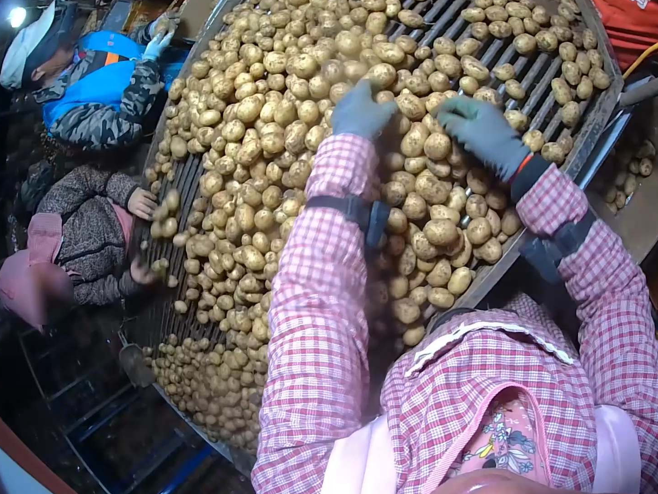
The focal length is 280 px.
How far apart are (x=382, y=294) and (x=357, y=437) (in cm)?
34.2

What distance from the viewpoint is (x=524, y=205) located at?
28.0cm

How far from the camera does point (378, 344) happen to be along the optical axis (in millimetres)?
562

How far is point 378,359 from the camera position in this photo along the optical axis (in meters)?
0.570

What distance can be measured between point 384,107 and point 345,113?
2.46 inches

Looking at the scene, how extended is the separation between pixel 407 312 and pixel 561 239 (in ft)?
1.030

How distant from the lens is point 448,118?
12.92 inches

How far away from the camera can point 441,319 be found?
486 millimetres

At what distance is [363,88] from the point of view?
0.408 meters

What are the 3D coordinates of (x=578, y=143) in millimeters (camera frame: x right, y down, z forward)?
(466, -209, 342)

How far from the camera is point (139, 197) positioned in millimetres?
813

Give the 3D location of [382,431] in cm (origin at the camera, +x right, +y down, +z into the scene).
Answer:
(4.7, 17.0, 21.4)

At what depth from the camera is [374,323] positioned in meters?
0.547

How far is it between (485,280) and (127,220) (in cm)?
120.3

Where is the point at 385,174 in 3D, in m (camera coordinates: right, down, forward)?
(0.103, -0.134, 0.501)

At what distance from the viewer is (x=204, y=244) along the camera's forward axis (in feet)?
2.328
